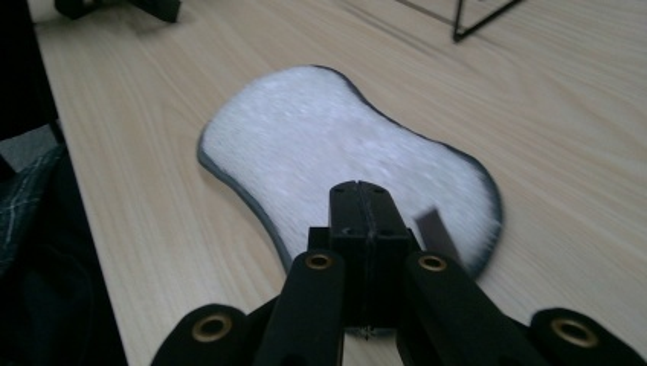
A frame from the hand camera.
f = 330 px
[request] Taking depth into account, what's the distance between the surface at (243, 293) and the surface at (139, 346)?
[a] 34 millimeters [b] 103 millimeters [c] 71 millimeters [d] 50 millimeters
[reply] [d]
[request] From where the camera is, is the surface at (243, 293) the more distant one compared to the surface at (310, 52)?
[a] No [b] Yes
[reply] [a]
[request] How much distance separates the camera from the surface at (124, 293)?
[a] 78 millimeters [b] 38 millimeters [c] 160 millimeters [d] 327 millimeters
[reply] [c]
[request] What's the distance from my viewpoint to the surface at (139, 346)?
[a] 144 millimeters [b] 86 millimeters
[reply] [a]
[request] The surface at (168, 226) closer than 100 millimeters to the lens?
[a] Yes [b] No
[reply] [b]
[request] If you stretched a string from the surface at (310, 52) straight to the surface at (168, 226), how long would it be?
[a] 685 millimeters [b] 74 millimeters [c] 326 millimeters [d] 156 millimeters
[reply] [d]
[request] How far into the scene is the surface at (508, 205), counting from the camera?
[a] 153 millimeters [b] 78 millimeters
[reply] [a]
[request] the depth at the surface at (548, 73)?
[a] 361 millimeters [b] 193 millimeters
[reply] [b]
